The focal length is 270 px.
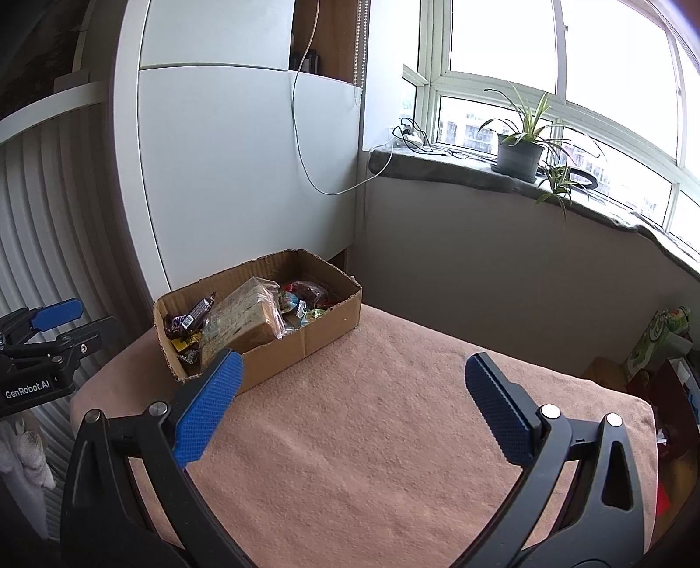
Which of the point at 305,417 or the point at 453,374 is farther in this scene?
the point at 453,374

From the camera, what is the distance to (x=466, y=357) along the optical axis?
1.095 feet

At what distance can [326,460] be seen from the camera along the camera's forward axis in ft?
0.702

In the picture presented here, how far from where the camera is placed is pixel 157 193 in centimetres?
30.1

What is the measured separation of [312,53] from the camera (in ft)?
1.941

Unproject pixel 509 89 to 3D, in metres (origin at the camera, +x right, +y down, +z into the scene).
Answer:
(0.792, -0.941, 0.935)

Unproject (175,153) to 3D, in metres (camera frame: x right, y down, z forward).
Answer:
(-0.258, -0.180, 0.302)

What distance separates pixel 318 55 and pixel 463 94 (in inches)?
34.05

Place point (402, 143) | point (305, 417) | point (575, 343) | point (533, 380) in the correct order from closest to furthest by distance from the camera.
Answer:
point (305, 417) < point (533, 380) < point (575, 343) < point (402, 143)

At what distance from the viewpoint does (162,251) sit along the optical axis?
339 mm

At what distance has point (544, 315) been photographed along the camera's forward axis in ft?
2.160

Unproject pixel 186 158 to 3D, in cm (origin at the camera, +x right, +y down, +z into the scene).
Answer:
(-25.0, -17.7, 32.2)

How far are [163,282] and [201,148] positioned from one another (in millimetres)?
220

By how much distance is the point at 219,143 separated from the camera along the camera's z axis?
0.366 metres

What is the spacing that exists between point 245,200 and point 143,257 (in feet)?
0.723

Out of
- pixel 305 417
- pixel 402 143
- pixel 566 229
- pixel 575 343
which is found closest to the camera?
pixel 305 417

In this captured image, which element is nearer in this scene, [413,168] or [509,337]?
[413,168]

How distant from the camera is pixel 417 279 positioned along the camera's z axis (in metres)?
0.838

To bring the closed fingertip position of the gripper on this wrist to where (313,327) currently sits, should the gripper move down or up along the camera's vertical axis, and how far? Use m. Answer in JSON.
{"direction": "down", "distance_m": 0.022}

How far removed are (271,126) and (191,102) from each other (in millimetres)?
185

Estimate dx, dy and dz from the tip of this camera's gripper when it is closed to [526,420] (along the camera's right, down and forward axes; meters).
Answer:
(0.052, 0.007, -0.069)

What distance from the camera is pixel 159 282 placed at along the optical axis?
1.120 feet

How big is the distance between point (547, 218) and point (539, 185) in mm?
96

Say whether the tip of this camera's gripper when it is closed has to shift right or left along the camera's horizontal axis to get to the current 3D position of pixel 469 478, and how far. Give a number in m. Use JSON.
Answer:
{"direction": "right", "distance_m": 0.115}

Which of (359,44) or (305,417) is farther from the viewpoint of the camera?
(359,44)

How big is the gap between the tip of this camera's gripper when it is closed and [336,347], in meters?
0.225

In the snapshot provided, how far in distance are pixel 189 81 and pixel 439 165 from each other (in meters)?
0.616
